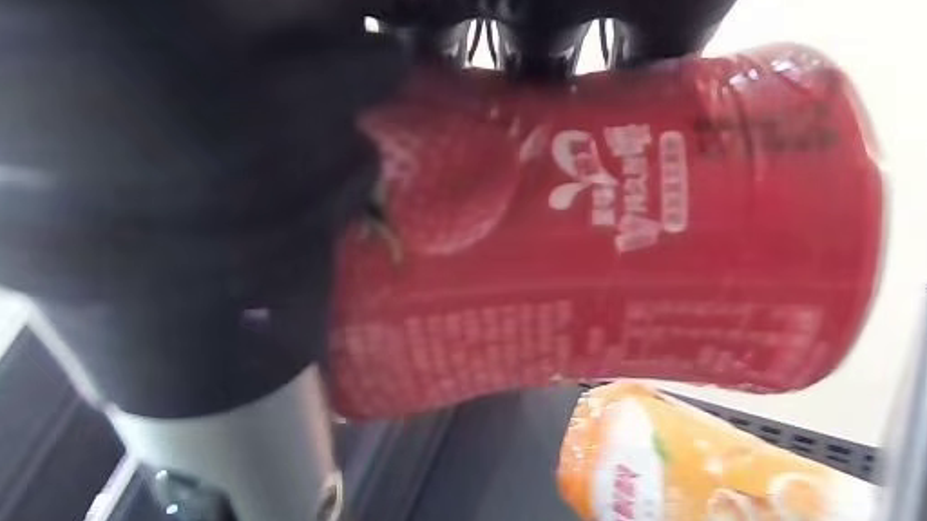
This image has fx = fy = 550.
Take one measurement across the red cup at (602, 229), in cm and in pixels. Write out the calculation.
True size ≈ 4.5 cm
Opposite edges: (592, 76), (612, 377)
Size in the image = √((612 - 592)² + (377 - 76)²) = 302 px
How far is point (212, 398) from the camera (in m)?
0.064
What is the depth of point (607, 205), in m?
0.074
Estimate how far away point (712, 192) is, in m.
0.073
